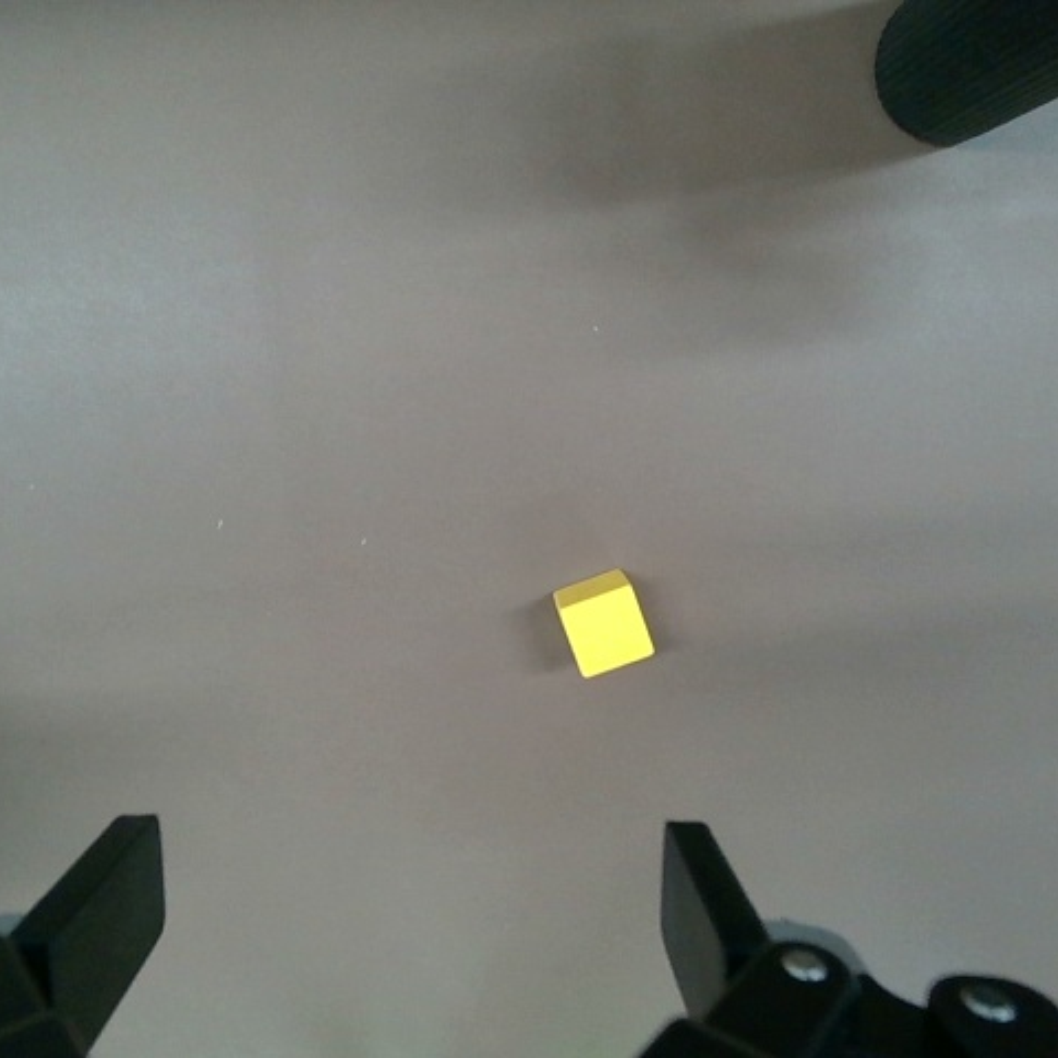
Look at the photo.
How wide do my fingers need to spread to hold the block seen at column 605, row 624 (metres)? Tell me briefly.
The span of the block seen at column 605, row 624 from edge to edge is 0.049m.
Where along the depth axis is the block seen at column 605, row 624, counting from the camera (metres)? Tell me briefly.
The camera is separated from the block seen at column 605, row 624 by 0.547m.
